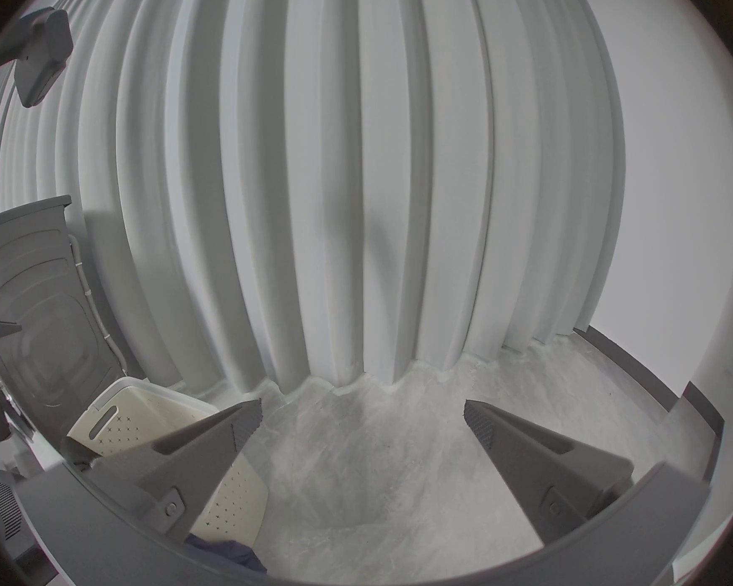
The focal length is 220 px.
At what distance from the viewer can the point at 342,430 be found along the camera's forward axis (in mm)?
634

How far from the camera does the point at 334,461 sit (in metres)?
0.534

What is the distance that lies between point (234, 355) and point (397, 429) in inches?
23.28

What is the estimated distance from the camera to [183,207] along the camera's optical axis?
43.0 centimetres

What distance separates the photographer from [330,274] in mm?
590

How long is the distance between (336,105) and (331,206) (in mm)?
259

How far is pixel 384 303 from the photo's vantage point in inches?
26.69

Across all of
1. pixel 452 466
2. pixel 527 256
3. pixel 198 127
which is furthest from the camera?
pixel 527 256

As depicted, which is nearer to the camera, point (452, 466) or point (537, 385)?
point (452, 466)

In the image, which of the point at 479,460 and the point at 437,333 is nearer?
the point at 479,460

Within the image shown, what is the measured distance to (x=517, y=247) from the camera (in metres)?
0.664

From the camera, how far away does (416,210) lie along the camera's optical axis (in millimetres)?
566

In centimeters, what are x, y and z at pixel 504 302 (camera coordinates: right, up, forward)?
(52.6, -3.4, 75.5)

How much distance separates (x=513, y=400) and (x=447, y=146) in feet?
2.977

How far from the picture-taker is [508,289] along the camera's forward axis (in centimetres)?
73.1

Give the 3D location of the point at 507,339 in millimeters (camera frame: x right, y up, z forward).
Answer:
(652, -215, 898)

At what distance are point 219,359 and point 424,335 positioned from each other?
30.82 inches

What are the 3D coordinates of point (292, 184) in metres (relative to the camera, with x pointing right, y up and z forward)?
(-0.198, 0.293, 0.534)

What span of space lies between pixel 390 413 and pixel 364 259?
1.724 ft

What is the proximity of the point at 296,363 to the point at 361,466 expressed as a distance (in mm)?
405

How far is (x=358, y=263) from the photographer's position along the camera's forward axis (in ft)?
2.104

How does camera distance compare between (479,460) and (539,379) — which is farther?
(539,379)

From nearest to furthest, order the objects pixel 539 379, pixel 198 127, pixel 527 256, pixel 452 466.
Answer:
pixel 198 127 → pixel 452 466 → pixel 527 256 → pixel 539 379
